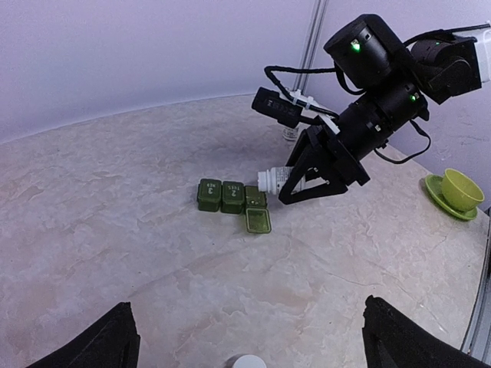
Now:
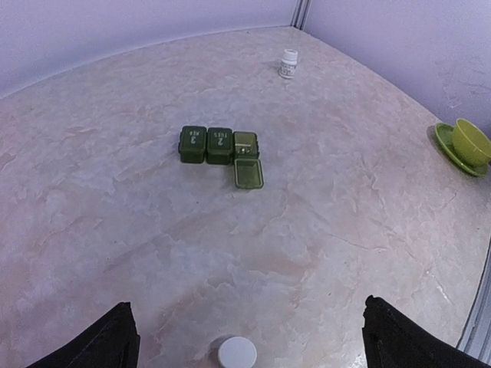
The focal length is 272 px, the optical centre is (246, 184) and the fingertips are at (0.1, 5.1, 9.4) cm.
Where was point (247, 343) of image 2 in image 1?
[259, 361]
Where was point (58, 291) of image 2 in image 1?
[83, 311]
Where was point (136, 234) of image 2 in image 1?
[158, 267]
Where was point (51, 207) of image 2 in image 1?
[79, 238]
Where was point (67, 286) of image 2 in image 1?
[92, 307]
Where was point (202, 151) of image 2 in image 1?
[218, 200]
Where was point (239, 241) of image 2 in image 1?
[250, 277]
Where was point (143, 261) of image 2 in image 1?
[164, 289]
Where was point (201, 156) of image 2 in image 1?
[216, 205]
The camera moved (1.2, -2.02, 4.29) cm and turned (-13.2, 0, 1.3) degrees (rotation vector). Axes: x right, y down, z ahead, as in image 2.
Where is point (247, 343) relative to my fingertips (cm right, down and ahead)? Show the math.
Match in image 1: (259, 361)
Lens distortion: too large to triangulate
Depth ≈ 18.1 cm
Right of the camera ≈ 0.1 cm
Down from the camera ≈ 12.1 cm
Offset = (right, down, depth) - fingertips = (0.1, 12.1, 18.1) - (0.1, 5.1, 9.4) = (0.0, 7.0, 8.7) cm
Between the fingers? no
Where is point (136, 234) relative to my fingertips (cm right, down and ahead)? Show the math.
Match in image 1: (158, 267)
Lens distortion: too large to triangulate
Depth ≈ 23.5 cm
Right of the camera ≈ -10.2 cm
Down from the camera ≈ 4.7 cm
Offset = (right, down, depth) - fingertips = (-10.2, 4.7, 23.5) - (0.1, 5.1, 9.4) = (-10.3, -0.4, 14.1) cm
Between the fingers? no
